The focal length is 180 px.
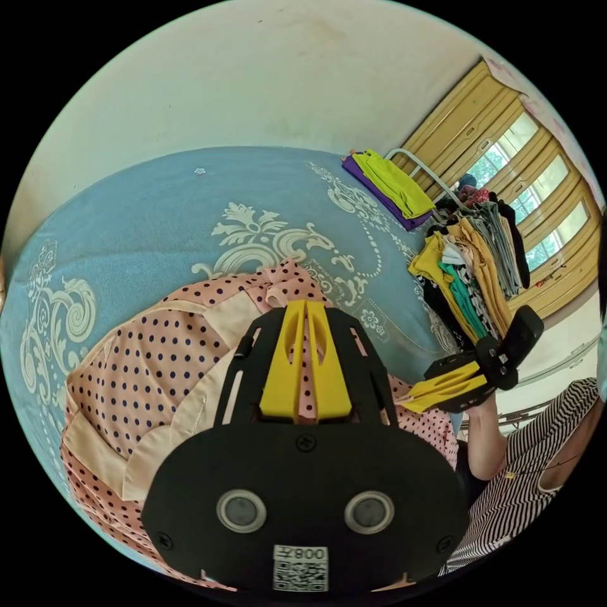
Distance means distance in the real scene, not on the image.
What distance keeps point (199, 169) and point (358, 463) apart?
0.437 metres

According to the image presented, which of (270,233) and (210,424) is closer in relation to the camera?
(210,424)

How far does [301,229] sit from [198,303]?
0.675 feet

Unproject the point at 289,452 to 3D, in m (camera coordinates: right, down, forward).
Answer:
(-0.005, 0.044, 0.044)

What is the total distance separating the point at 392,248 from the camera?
1.293 feet

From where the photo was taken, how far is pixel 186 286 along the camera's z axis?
15.5 cm

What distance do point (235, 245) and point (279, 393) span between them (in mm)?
208

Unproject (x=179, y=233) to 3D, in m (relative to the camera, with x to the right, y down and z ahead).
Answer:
(-0.166, -0.099, 0.187)

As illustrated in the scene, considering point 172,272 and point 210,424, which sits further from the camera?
point 172,272

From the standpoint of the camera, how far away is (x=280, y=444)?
0.046 metres

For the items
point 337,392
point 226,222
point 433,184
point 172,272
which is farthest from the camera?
point 433,184

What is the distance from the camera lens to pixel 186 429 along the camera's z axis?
0.376 ft

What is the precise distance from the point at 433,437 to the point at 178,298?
41.4 cm

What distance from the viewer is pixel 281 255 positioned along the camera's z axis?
9.51 inches

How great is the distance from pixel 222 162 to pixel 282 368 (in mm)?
428

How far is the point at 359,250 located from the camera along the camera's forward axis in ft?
1.080

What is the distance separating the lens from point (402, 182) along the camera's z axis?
1.756ft

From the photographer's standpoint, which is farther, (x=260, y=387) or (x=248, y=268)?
(x=248, y=268)

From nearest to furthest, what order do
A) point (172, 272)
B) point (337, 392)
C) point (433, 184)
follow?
point (337, 392)
point (172, 272)
point (433, 184)

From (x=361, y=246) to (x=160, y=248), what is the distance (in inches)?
13.52

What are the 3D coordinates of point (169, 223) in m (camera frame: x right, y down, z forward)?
(-0.188, -0.117, 0.185)

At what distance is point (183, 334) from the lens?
14.8 centimetres

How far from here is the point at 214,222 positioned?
0.216m
